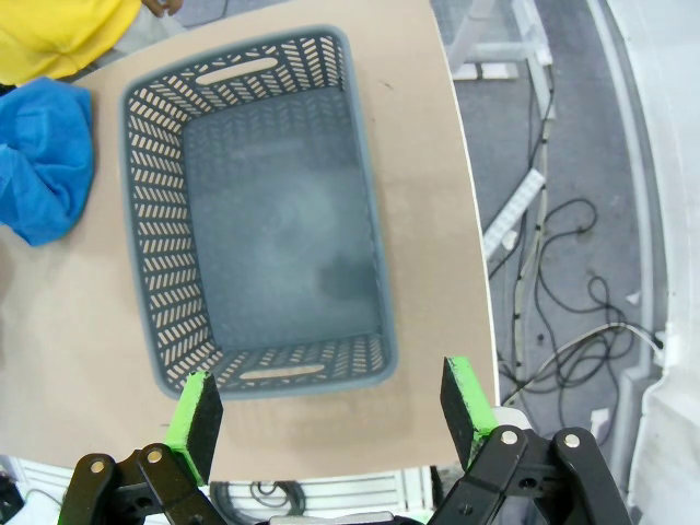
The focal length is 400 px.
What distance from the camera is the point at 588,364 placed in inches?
50.91

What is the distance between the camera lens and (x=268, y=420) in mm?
459

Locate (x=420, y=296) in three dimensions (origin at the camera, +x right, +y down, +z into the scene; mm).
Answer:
(77, 26, 432)

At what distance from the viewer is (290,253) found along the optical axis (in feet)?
1.42

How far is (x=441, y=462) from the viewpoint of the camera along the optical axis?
45.0 centimetres

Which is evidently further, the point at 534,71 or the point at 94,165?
the point at 534,71

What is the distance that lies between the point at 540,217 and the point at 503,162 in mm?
227

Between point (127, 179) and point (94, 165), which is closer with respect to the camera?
point (127, 179)

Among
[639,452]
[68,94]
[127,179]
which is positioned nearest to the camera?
[127,179]

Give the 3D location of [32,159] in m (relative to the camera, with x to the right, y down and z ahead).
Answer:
(-0.412, -0.148, 0.382)

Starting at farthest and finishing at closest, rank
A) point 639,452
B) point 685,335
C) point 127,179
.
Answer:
point 639,452
point 685,335
point 127,179

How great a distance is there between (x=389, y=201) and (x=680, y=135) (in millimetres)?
1279

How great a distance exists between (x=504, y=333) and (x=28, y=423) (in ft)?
4.48

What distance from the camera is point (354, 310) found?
0.43 meters

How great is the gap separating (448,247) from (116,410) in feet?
1.62

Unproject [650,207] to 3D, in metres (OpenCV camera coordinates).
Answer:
(1.140, -0.252, 1.194)

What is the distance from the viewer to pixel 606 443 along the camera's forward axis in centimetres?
132.2

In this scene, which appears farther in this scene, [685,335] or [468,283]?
[685,335]

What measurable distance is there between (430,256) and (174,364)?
0.29 metres

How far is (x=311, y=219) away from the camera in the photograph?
429 millimetres

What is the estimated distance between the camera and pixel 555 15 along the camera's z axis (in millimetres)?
1173

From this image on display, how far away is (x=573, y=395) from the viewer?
1.31m

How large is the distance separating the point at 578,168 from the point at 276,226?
1.24 m
